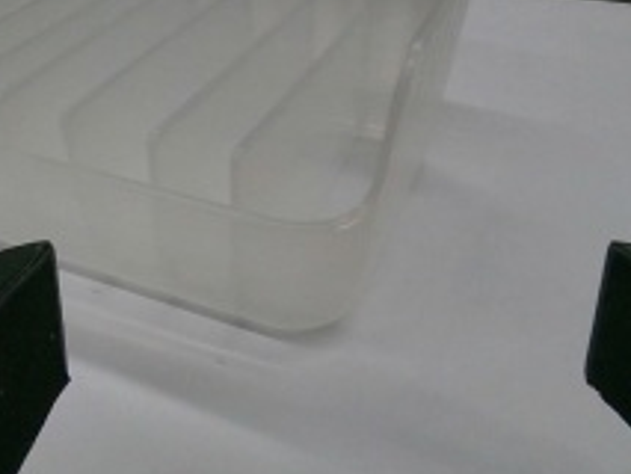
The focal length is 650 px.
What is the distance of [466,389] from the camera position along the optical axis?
19.1cm

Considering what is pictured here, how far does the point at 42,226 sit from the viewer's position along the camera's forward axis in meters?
0.206

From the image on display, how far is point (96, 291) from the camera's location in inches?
8.45

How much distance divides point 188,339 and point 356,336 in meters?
0.053

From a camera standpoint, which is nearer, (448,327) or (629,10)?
(448,327)

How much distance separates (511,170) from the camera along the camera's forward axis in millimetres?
276

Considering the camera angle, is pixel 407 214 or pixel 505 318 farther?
pixel 407 214

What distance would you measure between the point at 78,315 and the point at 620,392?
0.165m

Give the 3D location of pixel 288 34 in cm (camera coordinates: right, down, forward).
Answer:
(-1.0, -7.6, 24.3)

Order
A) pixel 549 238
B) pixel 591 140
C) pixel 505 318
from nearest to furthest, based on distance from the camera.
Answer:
1. pixel 505 318
2. pixel 549 238
3. pixel 591 140

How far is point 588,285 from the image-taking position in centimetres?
22.5

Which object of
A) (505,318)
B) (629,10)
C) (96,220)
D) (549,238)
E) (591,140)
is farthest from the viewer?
(629,10)

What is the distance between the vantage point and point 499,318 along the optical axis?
8.34 inches

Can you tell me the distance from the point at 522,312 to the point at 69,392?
144mm

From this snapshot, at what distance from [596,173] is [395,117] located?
158 mm

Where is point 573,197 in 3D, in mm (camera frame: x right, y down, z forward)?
(101, -16, 263)

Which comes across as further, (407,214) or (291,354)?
(407,214)

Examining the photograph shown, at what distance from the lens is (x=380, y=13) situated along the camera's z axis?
25.8 cm

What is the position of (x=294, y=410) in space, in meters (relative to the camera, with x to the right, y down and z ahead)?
(-0.006, 0.049, 0.183)

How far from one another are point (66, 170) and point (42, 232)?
0.129ft

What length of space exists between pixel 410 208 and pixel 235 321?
0.087 metres

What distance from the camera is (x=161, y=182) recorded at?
0.179 m

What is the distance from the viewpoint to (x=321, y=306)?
0.613 ft
